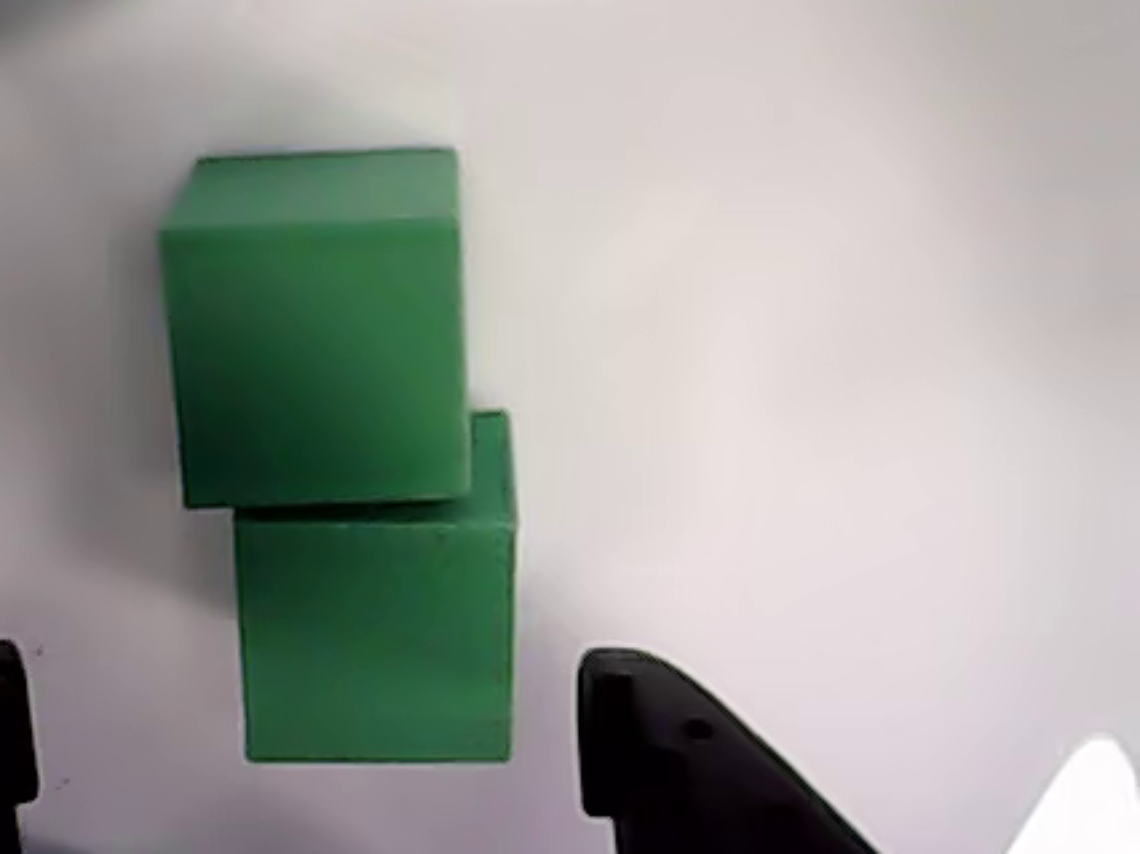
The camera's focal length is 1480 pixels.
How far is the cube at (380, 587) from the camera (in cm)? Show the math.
Physical size ≈ 2.0 cm
Endpoints: (239, 587), (512, 587)
Size in the image = 512 − 239 = 273 px
Depth = focal length × physical size ÷ size in the image = 1480 × 2.0 ÷ 273 = 10.8 cm
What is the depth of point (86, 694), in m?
0.131
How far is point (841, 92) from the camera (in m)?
0.106
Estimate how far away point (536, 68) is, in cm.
10.7
